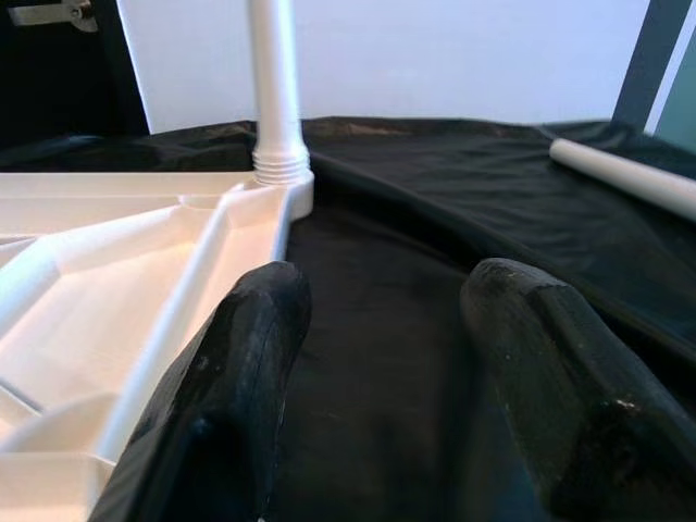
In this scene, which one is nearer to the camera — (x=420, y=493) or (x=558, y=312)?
(x=558, y=312)

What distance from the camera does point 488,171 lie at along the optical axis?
48.8cm

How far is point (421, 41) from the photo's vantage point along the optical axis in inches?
25.06

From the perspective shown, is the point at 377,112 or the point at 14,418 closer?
the point at 14,418

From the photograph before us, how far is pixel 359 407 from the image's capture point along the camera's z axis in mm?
201

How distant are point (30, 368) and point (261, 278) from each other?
18.8 centimetres

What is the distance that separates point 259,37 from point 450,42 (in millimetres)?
393

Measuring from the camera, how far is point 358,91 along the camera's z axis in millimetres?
655

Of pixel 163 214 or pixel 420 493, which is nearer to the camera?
pixel 420 493

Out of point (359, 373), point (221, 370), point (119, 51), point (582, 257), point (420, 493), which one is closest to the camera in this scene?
point (221, 370)

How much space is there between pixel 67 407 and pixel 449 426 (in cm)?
15.8

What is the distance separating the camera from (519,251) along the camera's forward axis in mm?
311

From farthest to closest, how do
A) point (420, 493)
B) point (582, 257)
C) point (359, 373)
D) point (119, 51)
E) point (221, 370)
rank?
point (119, 51), point (582, 257), point (359, 373), point (420, 493), point (221, 370)

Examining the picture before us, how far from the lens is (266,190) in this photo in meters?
0.364

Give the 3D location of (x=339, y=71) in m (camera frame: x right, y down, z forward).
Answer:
(-0.018, -0.275, 0.640)

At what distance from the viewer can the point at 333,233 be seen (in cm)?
35.7

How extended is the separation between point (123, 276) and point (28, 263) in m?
0.059

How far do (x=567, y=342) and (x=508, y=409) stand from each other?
0.022m

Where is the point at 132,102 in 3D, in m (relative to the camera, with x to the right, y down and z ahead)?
(-0.319, -0.229, 0.637)

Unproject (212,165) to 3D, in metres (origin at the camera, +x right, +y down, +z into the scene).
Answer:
(-0.152, -0.104, 0.481)

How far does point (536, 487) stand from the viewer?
0.071m

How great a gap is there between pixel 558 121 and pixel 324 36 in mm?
395

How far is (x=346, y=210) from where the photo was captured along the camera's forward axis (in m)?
0.395
